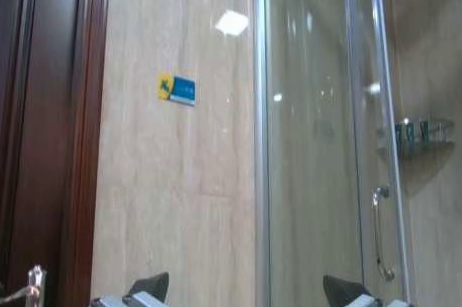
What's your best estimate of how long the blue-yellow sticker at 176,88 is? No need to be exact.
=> 113mm.
